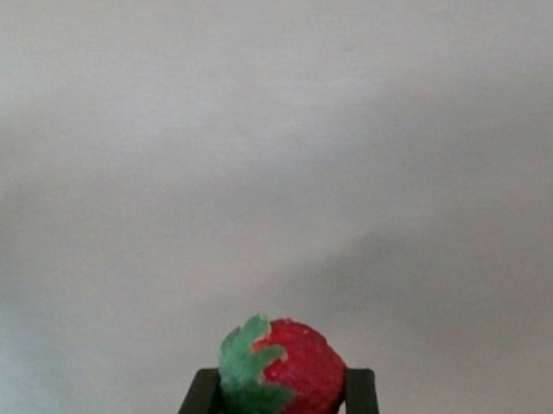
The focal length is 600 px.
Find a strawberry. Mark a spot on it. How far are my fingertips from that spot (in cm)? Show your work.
Where the fingertips would meet: pixel (285, 402), depth ≈ 16.4 cm
Strawberry: pixel (281, 368), depth ≈ 14.0 cm
Forward = object depth - fingertip depth = 14.0 - 16.4 = -2.4 cm
Right of the fingertips ≈ 0.1 cm
Down from the fingertips ≈ -1.7 cm
Total distance = √(forward² + right² + down²) = √((-2.4)² + 0.1² + (-1.7)²) = 2.9 cm
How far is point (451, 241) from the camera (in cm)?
26.2
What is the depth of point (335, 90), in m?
0.268
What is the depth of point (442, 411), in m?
0.285
